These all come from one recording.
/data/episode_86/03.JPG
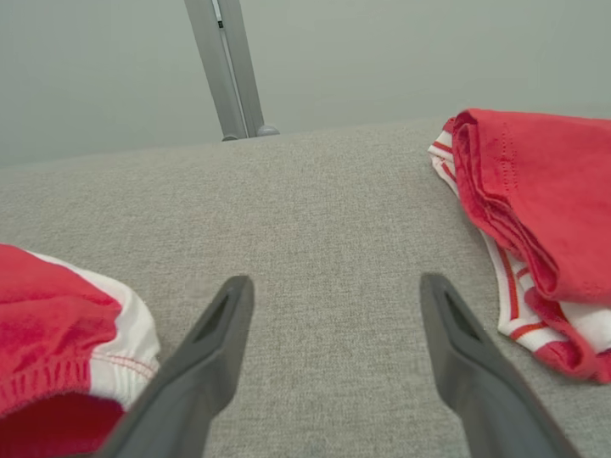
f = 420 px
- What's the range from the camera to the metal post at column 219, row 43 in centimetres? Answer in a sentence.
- The camera is 64.2 centimeters from the metal post at column 219, row 43.
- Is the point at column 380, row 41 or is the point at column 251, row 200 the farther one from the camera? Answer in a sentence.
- The point at column 380, row 41 is farther.
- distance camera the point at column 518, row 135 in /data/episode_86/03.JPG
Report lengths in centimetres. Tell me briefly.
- 22.3 centimeters, roughly.
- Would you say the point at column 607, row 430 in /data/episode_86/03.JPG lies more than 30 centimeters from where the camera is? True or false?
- false
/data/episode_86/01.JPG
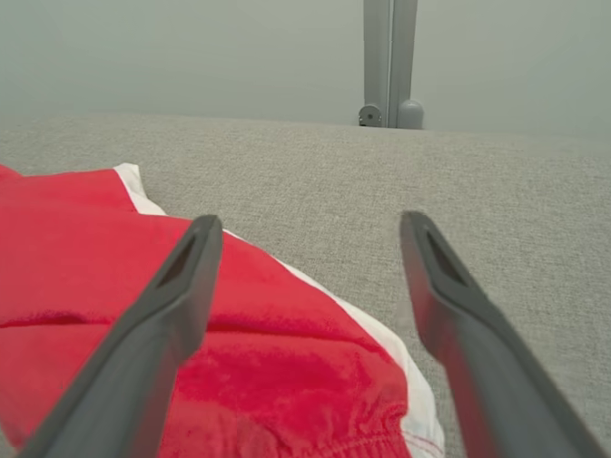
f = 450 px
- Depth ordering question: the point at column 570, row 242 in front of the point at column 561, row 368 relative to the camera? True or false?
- false
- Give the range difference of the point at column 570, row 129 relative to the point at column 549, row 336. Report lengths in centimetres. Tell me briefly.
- Around 44.3 centimeters deeper.
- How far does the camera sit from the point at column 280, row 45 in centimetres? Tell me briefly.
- Depth: 67.0 centimeters.
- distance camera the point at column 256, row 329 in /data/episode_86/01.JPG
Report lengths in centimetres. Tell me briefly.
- Looks like 17.3 centimeters.
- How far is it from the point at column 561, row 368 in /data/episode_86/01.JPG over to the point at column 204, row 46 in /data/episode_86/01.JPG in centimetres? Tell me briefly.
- Estimated: 67.0 centimeters.
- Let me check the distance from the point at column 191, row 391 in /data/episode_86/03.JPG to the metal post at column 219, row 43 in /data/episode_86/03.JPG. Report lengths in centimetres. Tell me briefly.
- Around 65.4 centimeters, point to point.
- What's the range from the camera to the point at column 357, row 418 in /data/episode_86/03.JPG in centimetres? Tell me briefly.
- 15.2 centimeters or so.
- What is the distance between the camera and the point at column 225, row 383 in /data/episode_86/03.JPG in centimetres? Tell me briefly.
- Looks like 8.5 centimeters.
